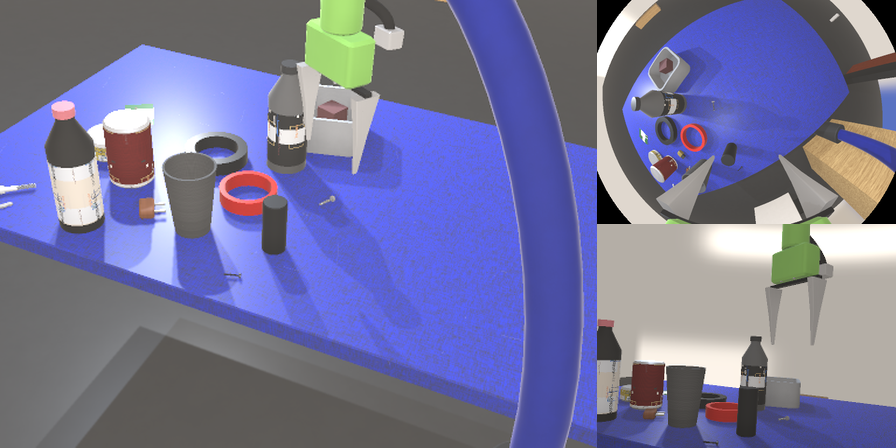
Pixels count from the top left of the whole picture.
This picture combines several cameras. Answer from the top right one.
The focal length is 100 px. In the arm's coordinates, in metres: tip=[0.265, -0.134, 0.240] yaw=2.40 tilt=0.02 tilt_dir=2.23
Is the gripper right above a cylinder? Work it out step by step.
Cylinder: at (729, 154)
Spot straight below the gripper: (745, 131)
Offset right in the image ≈ -0.041 m
Offset up in the image ≈ -0.039 m
Image right, in the arm's axes = (cos(yaw), sin(yaw)) = (cos(2.40), sin(2.40)) = (-0.737, 0.675)
Image up, in the arm's axes = (-sin(yaw), cos(yaw)) = (-0.675, -0.737)
Move = offset right × image right + offset up × image up = -0.041 × (-0.737, 0.675) + (-0.039) × (-0.675, -0.737) = (0.057, 0.001) m
Target = tip + move = (0.265, -0.134) + (0.057, 0.001) = (0.322, -0.133) m
Distance to move = √(0.057² + 0.001²) = 0.057 m
Lined up (within 0.02 m)? 0.057 ≥ 0.02, so no
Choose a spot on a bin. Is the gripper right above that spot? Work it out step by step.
Bin: at (674, 76)
Spot straight below the gripper: (745, 131)
Offset right in the image ≈ -0.216 m
Offset up in the image ≈ 0.175 m
Image right, in the arm's axes = (cos(yaw), sin(yaw)) = (cos(2.40), sin(2.40)) = (-0.737, 0.675)
Image up, in the arm's axes = (-sin(yaw), cos(yaw)) = (-0.675, -0.737)
Move = offset right × image right + offset up × image up = -0.216 × (-0.737, 0.675) + 0.175 × (-0.675, -0.737) = (0.041, -0.275) m
Target = tip + move = (0.265, -0.134) + (0.041, -0.275) = (0.306, -0.409) m
Distance to move = √(0.041² + (-0.275)²) = 0.278 m
Lined up (within 0.02 m)? 0.278 ≥ 0.02, so no
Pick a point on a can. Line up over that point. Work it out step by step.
Can: at (663, 168)
Spot straight below the gripper: (745, 131)
Offset right in the image ≈ -0.294 m
Offset up in the image ≈ -0.134 m
Image right, in the arm's axes = (cos(yaw), sin(yaw)) = (cos(2.40), sin(2.40)) = (-0.737, 0.675)
Image up, in the arm's axes = (-sin(yaw), cos(yaw)) = (-0.675, -0.737)
Move = offset right × image right + offset up × image up = -0.294 × (-0.737, 0.675) + (-0.134) × (-0.675, -0.737) = (0.307, -0.100) m
Target = tip + move = (0.265, -0.134) + (0.307, -0.100) = (0.572, -0.234) m
Distance to move = √(0.307² + (-0.100)²) = 0.323 m
Lined up to begin with (within 0.02 m)? 0.323 ≥ 0.02, so no
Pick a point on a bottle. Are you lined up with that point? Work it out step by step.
Bottle: at (659, 103)
Spot straight below the gripper: (745, 131)
Offset right in the image ≈ -0.198 m
Offset up in the image ≈ 0.089 m
Image right, in the arm's axes = (cos(yaw), sin(yaw)) = (cos(2.40), sin(2.40)) = (-0.737, 0.675)
Image up, in the arm's axes = (-sin(yaw), cos(yaw)) = (-0.675, -0.737)
Move = offset right × image right + offset up × image up = -0.198 × (-0.737, 0.675) + 0.089 × (-0.675, -0.737) = (0.086, -0.199) m
Target = tip + move = (0.265, -0.134) + (0.086, -0.199) = (0.351, -0.333) m
Distance to move = √(0.086² + (-0.199)²) = 0.217 m
Lined up (within 0.02 m)? 0.217 ≥ 0.02, so no
